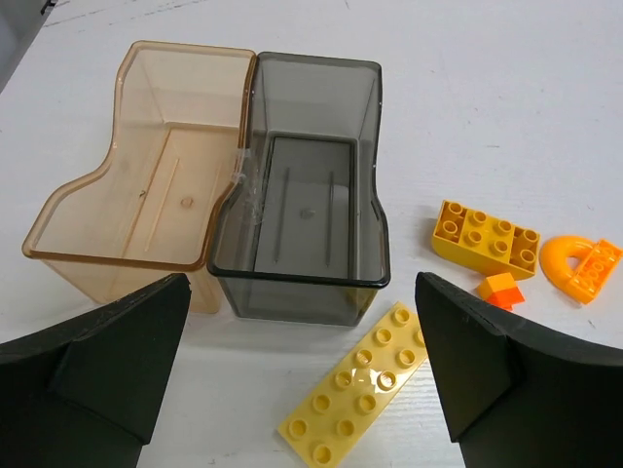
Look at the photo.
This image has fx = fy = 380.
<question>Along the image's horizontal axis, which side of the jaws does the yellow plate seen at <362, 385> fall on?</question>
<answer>Right.</answer>
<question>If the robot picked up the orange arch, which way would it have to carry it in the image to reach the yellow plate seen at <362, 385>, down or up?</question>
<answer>Down.</answer>
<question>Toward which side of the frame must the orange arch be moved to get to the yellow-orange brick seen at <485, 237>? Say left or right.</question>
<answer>Left.</answer>
